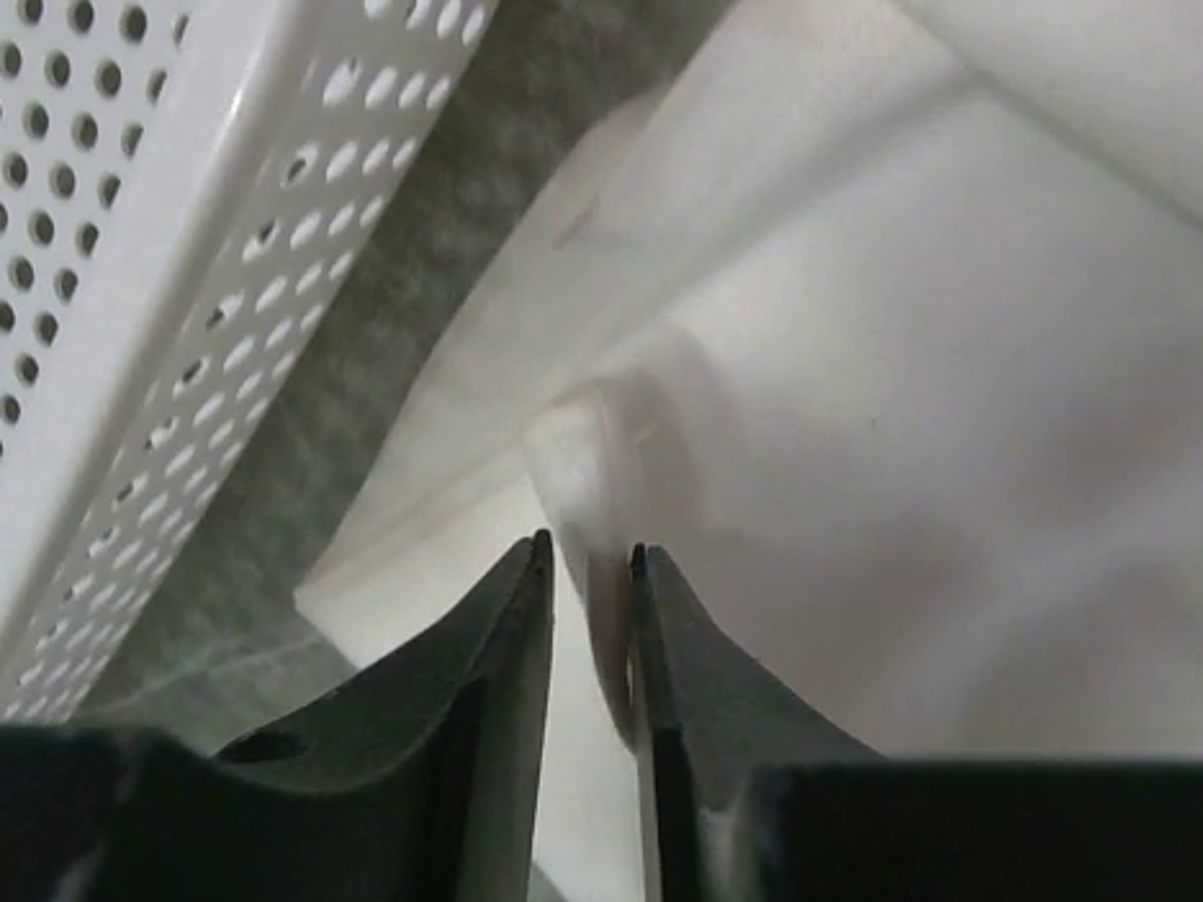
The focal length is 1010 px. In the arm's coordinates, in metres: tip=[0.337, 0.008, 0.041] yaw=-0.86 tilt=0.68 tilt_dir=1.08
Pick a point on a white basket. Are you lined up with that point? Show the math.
White basket: at (134, 65)
Going straight down, the gripper lands at: (611, 543)
Error right in the picture ≈ -0.099 m
Error up in the picture ≈ 0.076 m
Picture right, in the arm's axes = (cos(yaw), sin(yaw)) = (cos(-0.86), sin(-0.86)) = (0.652, -0.758)
Picture up, in the arm's axes = (-sin(yaw), cos(yaw)) = (0.758, 0.652)
Move = error right * picture right + error up * picture up = -0.099 * (0.652, -0.758) + 0.076 * (0.758, 0.652) = (-0.007, 0.125) m
Target = tip + move = (0.337, 0.008) + (-0.007, 0.125) = (0.330, 0.133) m
Distance to move = sqrt((-0.007)^2 + 0.125^2) = 0.125 m
Lined up (within 0.02 m)? 0.125 >= 0.02, so no
